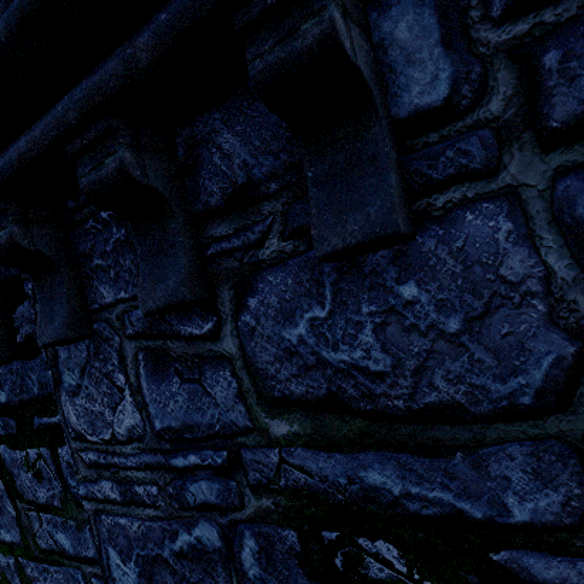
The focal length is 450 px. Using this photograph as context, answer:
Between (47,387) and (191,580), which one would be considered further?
(47,387)

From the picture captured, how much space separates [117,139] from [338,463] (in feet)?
5.54

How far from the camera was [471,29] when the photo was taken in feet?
5.25

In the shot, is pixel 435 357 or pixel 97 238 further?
pixel 97 238

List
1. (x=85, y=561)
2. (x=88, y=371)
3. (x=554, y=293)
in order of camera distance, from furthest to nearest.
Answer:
(x=85, y=561)
(x=88, y=371)
(x=554, y=293)

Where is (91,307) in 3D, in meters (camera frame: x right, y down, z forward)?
(-1.24, 0.10, 2.72)

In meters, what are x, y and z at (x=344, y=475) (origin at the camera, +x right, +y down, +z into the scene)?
(0.23, 0.81, 1.94)

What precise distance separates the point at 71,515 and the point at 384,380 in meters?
2.70

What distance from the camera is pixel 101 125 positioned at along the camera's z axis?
194 cm

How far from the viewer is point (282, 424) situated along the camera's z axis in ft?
6.84

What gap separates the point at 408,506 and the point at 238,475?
874 mm

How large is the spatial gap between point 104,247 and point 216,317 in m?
0.89

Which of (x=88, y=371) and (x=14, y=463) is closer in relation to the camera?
(x=88, y=371)

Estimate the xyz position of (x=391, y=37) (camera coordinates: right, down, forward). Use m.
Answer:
(0.33, -0.87, 1.72)

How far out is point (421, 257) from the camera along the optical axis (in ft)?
5.65

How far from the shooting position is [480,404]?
1651mm

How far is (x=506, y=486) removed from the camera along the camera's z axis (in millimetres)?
1626

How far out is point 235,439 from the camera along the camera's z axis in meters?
2.24

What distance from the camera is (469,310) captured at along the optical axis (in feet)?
5.42

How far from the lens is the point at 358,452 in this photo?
190cm

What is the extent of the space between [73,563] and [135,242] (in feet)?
8.67

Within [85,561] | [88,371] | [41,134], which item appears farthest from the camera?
[85,561]

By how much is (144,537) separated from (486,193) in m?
2.69
